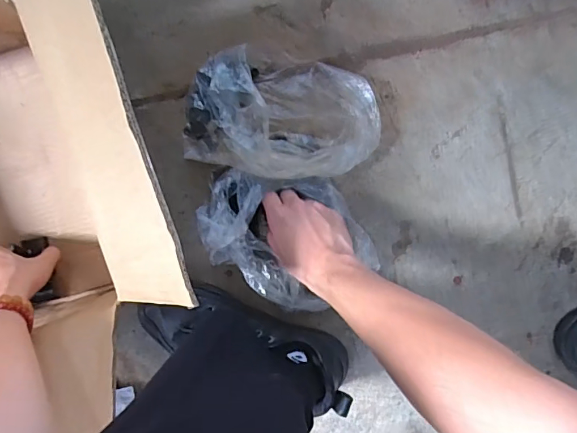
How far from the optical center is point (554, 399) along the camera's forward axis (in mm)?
222

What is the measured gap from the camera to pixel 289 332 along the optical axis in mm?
526

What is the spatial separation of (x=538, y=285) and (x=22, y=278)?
0.612 metres

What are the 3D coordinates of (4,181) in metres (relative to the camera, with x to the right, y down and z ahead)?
(-0.358, -0.045, 0.565)

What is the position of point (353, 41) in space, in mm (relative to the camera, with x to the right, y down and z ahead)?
(81, -219, 562)

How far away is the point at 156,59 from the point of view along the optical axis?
575mm

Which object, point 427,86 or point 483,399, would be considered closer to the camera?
point 483,399

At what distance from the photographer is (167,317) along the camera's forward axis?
0.542m

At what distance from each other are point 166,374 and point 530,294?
1.601 feet

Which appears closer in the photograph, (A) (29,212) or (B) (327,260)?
(B) (327,260)

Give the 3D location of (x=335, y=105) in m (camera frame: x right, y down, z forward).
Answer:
(0.058, -0.138, 0.560)

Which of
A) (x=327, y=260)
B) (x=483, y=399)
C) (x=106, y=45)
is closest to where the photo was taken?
(x=483, y=399)

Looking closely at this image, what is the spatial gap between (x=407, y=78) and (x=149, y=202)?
38.0 centimetres

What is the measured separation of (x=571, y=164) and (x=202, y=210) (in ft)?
1.558

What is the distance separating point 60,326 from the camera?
438 millimetres

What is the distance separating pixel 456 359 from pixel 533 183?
16.13 inches

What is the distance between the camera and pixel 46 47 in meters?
0.398

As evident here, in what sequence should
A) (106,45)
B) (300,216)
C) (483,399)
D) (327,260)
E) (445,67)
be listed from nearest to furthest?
(483,399) < (106,45) < (327,260) < (300,216) < (445,67)

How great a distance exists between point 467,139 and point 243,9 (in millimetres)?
328

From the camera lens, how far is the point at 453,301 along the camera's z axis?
0.590 metres

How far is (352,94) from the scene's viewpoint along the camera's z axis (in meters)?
0.544

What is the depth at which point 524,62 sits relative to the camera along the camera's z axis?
575 millimetres

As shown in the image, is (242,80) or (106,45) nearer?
(106,45)
